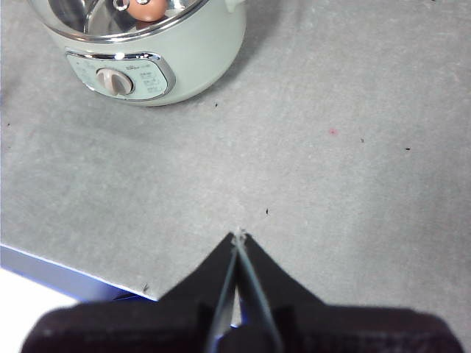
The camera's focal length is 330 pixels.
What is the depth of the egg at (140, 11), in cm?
42.6
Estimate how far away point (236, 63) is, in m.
0.47
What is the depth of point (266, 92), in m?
0.45
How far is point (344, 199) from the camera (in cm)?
38.8
